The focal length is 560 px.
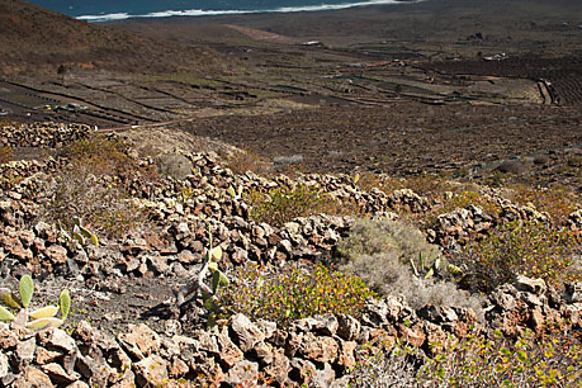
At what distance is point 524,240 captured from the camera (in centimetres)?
718

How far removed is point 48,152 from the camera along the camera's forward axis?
15703mm

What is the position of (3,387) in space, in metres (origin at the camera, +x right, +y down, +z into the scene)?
(-1.62, 1.09, 3.24)

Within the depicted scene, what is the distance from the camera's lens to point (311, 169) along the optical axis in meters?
23.6

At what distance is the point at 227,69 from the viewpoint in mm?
68971

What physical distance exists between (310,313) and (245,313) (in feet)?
1.81

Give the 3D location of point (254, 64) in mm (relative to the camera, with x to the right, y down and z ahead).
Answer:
(-5126, -18152, 78175)

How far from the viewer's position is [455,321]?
5.05 meters

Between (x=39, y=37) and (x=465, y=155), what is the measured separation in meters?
53.4

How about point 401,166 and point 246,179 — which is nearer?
point 246,179

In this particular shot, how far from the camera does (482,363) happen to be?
394cm

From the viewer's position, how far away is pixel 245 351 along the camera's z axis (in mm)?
4100

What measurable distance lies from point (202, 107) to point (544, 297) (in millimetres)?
41573

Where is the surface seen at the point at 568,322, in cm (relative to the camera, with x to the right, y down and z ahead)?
(284, 131, 580)

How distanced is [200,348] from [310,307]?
3.98 ft

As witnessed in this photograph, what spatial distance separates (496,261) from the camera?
280 inches

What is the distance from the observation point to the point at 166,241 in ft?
23.5

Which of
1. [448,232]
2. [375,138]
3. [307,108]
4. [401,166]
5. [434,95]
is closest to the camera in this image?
[448,232]

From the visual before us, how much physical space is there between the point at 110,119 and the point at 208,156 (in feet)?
81.8

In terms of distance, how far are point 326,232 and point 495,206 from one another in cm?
471

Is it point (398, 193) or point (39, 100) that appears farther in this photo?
point (39, 100)

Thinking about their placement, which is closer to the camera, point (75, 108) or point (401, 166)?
point (401, 166)

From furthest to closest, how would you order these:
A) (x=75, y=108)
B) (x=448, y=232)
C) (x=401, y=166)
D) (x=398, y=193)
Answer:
(x=75, y=108), (x=401, y=166), (x=398, y=193), (x=448, y=232)
